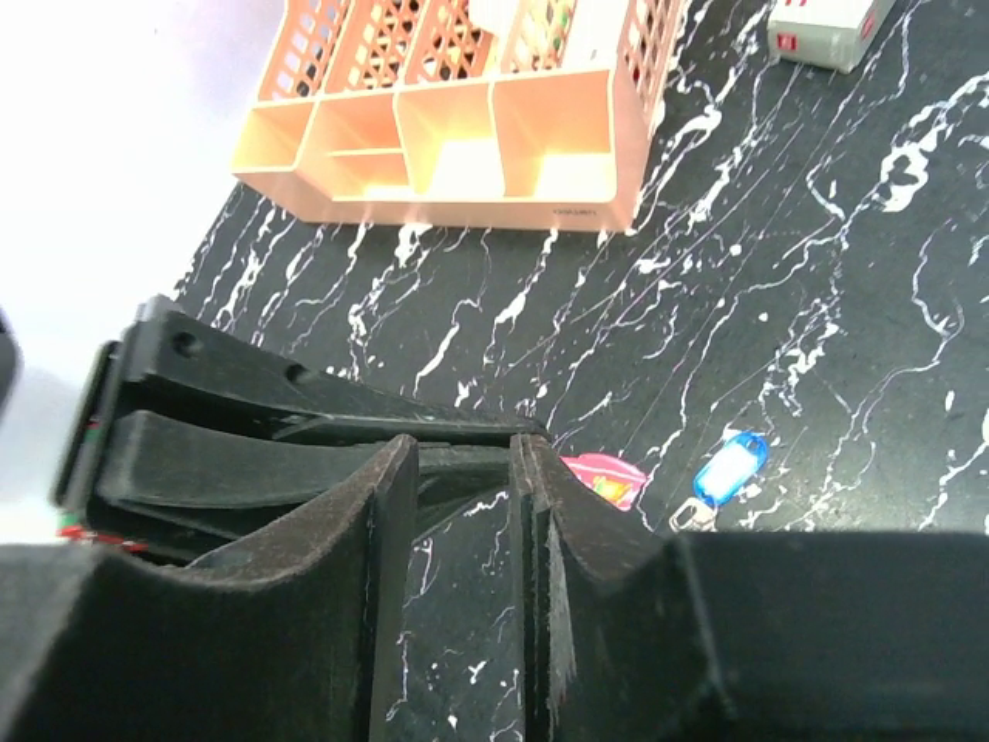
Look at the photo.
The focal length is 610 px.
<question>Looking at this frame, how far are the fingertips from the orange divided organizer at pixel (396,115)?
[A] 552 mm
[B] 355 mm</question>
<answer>B</answer>
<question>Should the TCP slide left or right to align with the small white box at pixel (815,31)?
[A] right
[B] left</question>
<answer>A</answer>
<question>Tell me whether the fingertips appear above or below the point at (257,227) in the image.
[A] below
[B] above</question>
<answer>A</answer>
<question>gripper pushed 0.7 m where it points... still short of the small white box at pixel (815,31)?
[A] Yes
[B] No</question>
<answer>B</answer>
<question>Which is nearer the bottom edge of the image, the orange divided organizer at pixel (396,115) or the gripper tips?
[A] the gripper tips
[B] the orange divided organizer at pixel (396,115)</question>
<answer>A</answer>
